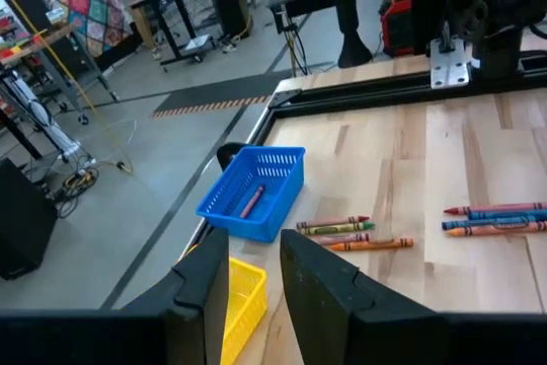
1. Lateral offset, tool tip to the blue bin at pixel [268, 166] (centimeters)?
right: 5.9 centimetres
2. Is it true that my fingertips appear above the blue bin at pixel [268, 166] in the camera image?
no
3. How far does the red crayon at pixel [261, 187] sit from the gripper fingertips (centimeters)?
42.0 centimetres
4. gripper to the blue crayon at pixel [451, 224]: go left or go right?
right
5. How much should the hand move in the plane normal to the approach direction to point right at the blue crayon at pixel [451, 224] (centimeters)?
right: 23.9 centimetres, down: 10.8 centimetres
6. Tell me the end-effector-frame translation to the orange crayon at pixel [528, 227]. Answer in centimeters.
right: 29.4 centimetres, down: 9.6 centimetres, forward: 19.8 centimetres
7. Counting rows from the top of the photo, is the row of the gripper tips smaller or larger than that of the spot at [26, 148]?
larger
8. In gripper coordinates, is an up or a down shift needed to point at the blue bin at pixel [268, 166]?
down
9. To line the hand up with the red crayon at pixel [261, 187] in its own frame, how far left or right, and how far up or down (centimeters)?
right: 4.6 centimetres, down: 12.6 centimetres
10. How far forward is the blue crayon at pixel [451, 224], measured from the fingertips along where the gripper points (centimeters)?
22.8 centimetres
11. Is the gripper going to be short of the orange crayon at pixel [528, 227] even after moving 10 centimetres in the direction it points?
yes
